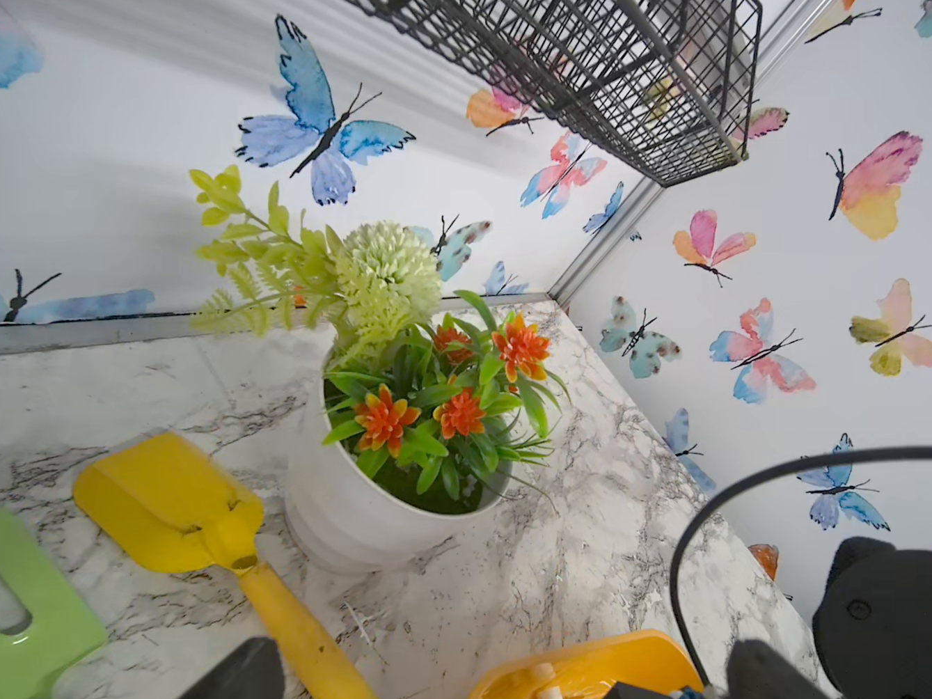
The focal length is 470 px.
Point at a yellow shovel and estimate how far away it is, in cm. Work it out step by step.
Pixel: (182, 515)
Endpoints: (110, 455), (349, 660)
Size in the image = √((349 − 110)² + (660 − 455)²) = 315 px
Real size ≈ 17.3 cm
Depth = focal length × real size / size in the image = 470 × 17.3 / 315 = 25.8 cm
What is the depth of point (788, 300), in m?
0.706
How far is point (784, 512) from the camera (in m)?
0.755
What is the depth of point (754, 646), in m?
0.085
